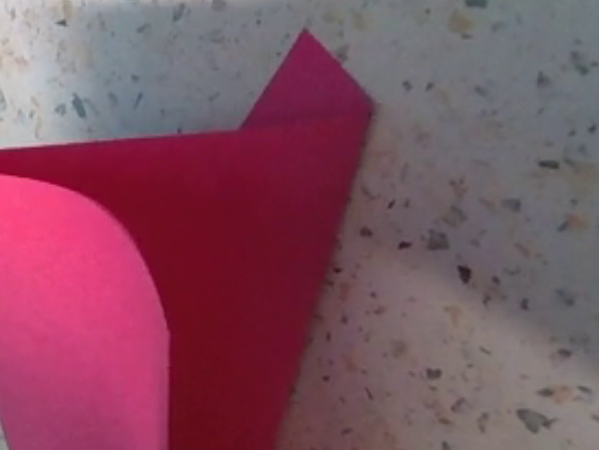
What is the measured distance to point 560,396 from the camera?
116 millimetres

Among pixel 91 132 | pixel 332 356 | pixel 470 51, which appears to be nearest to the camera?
pixel 470 51

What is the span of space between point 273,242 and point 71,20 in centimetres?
6.6

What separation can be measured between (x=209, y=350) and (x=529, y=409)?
0.142ft

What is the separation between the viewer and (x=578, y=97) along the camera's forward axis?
0.106 meters

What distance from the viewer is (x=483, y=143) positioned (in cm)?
11.4

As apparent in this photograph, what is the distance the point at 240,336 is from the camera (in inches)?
4.91

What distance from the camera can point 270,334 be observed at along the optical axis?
12.9 cm

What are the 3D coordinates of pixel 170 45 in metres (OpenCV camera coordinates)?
(-0.022, -0.030, 0.144)

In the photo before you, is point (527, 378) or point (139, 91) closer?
point (527, 378)

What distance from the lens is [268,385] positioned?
0.437 feet

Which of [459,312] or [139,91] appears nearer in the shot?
[459,312]

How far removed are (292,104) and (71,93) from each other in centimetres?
5.4

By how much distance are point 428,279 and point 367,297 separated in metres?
0.011

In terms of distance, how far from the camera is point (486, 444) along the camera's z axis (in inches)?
4.91

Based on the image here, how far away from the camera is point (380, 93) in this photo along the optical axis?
0.122 metres

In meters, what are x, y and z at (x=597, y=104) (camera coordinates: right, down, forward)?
(0.033, -0.014, 0.105)

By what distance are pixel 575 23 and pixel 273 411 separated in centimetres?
7.1

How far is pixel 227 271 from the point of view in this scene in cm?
11.9

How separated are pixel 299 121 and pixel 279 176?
14mm

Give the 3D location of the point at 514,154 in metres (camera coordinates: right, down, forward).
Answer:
(0.026, -0.009, 0.112)

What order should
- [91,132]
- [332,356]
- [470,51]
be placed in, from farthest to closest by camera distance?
[91,132] → [332,356] → [470,51]

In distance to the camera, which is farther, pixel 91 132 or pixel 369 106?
pixel 91 132
